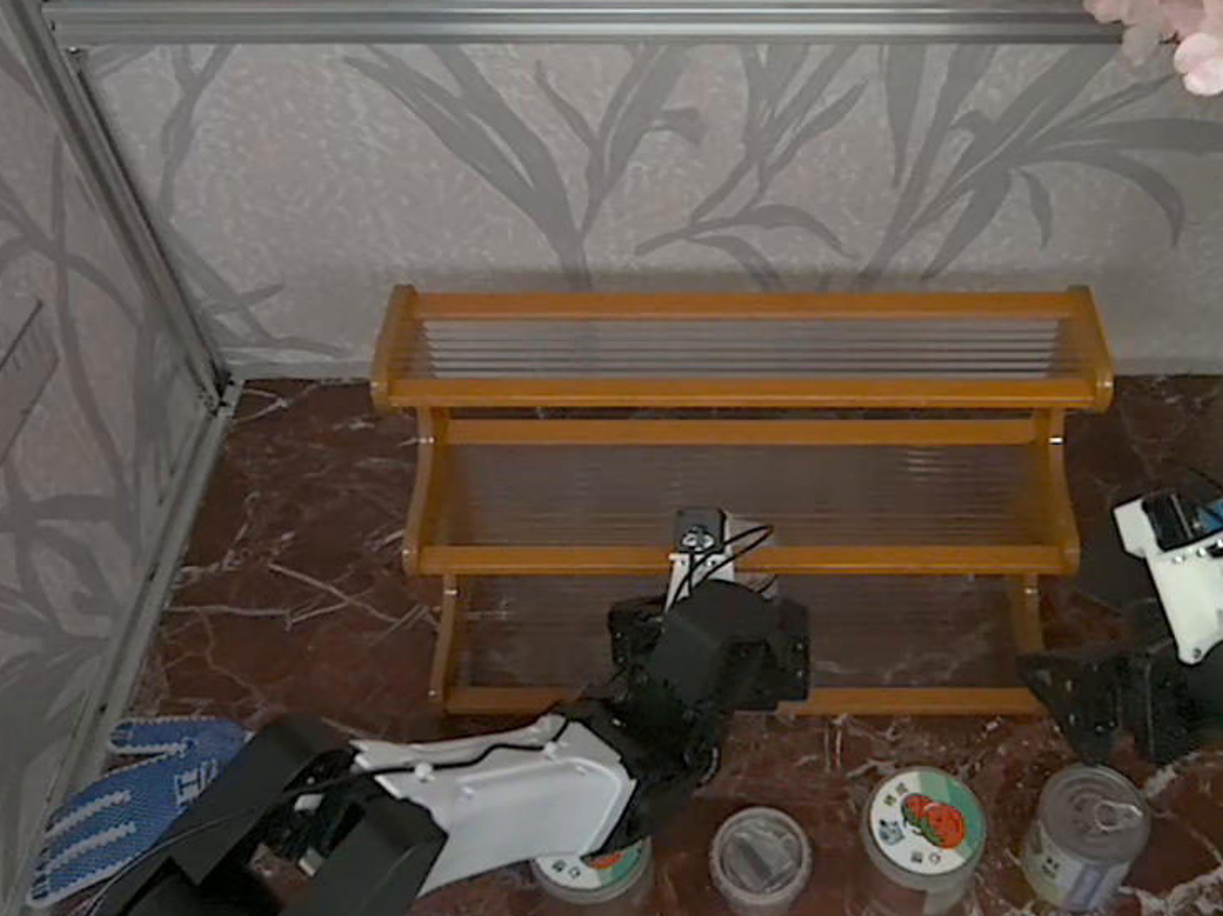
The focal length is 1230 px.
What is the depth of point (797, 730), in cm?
98.1
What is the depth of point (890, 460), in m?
1.171
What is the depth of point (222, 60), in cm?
100.9
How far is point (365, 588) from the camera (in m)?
1.074
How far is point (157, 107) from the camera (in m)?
1.038
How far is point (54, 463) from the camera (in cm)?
102.3
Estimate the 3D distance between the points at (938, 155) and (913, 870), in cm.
61.5
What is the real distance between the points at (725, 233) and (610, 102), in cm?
16.9
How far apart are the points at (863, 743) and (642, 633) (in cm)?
23.8
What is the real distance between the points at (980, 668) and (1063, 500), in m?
0.186
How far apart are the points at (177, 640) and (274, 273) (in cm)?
36.4
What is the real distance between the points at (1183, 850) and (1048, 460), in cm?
31.0
